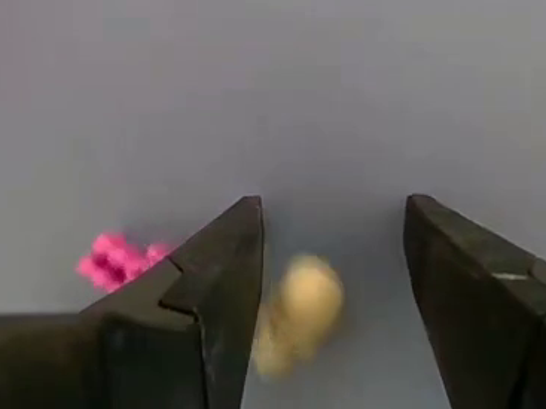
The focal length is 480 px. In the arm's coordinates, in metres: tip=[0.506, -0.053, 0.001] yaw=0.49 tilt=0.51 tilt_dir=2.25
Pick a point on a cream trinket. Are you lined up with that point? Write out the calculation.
Cream trinket: at (301, 307)
Spot straight below the gripper: (336, 222)
Error right in the picture ≈ -0.008 m
Error up in the picture ≈ -0.019 m
Picture right, in the arm's axes = (cos(yaw), sin(yaw)) = (cos(0.49), sin(0.49)) = (0.882, 0.471)
Picture up, in the arm's axes = (-sin(yaw), cos(yaw)) = (-0.471, 0.882)
Move = error right · picture right + error up · picture up = -0.008 · (0.882, 0.471) + (-0.019) · (-0.471, 0.882) = (0.002, -0.021) m
Goal = tip + move = (0.506, -0.053) + (0.002, -0.021) = (0.508, -0.074) m
Length of the move = √(0.002² + (-0.021)²) = 0.021 m
Lined up (within 0.02 m)? 0.021 ≥ 0.02, so no
